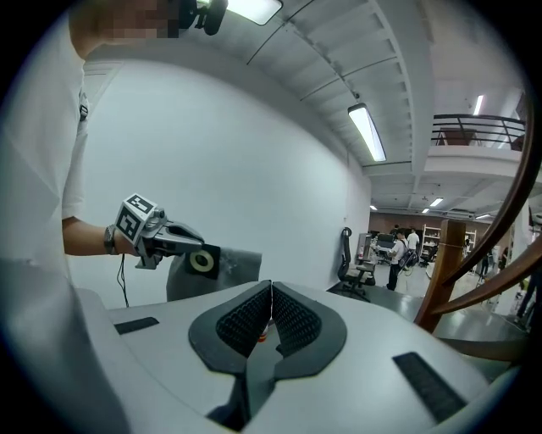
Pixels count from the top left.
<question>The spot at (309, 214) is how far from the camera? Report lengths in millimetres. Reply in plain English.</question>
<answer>The spot at (309, 214) appears at a camera distance of 1355 millimetres.</answer>
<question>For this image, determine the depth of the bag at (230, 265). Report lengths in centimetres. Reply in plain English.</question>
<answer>The estimated depth of the bag at (230, 265) from the camera is 27.8 centimetres.</answer>
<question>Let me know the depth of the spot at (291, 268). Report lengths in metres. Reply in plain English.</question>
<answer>Measured from the camera, the spot at (291, 268) is 1.256 metres away.</answer>
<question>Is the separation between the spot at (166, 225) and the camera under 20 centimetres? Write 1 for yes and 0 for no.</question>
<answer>0</answer>
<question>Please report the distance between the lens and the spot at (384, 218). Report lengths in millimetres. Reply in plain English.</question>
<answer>The estimated depth of the spot at (384, 218) from the camera is 4692 millimetres.</answer>
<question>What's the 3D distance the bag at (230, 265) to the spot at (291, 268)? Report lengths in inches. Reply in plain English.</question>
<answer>A straight line from the bag at (230, 265) to the spot at (291, 268) would be 43.3 inches long.</answer>
